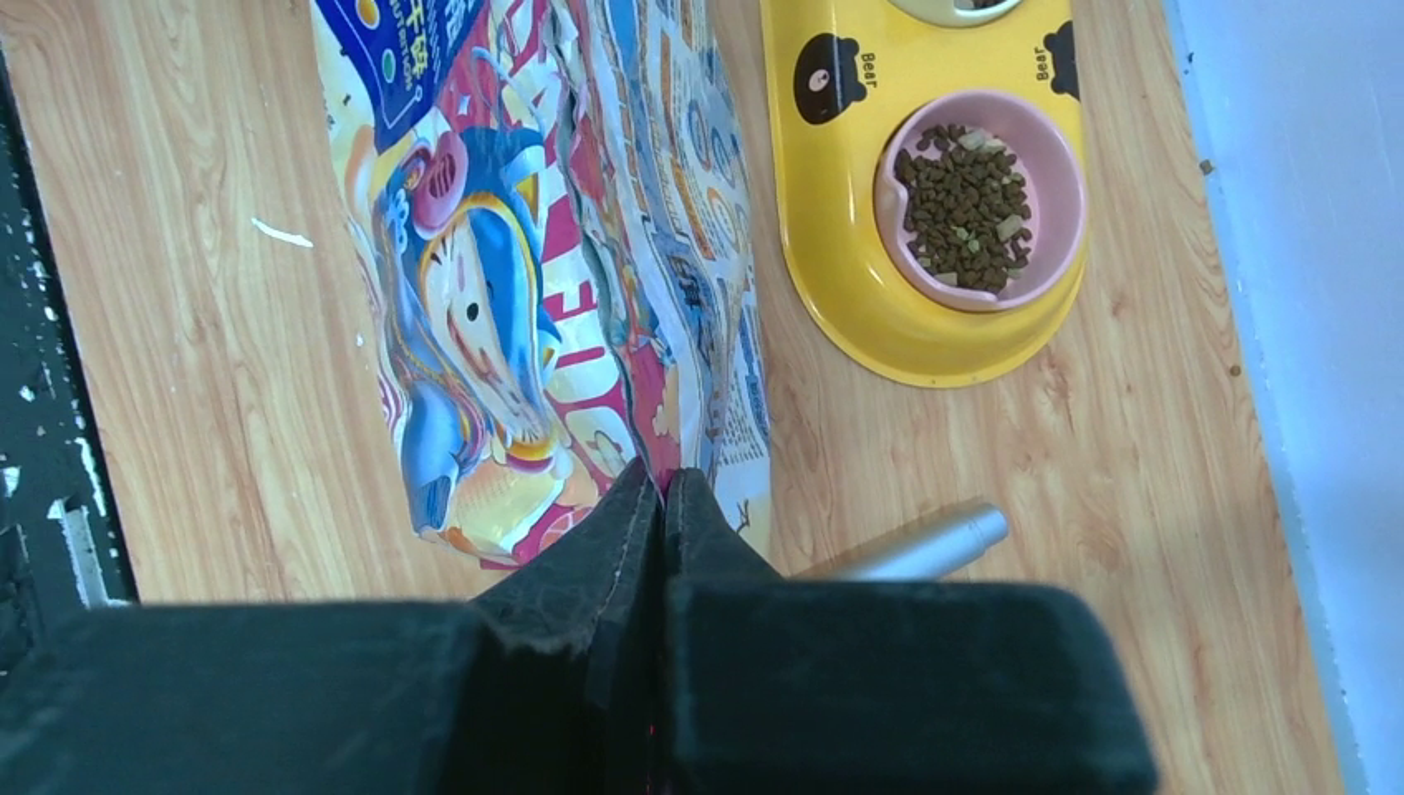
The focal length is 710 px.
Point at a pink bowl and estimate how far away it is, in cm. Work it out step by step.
Position in the image: (992, 111)
Edge pixels: (980, 90), (980, 310)
Apparent span = 310 − 90 = 220 px
Real span ≈ 13.0 cm
Depth = focal length × real span / apparent span = 710 × 13.0 / 220 = 42.0 cm
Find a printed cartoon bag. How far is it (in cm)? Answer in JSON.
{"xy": [533, 116], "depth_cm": 17.7}
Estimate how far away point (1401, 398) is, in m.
0.44
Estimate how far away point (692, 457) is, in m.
0.16
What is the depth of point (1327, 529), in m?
0.49
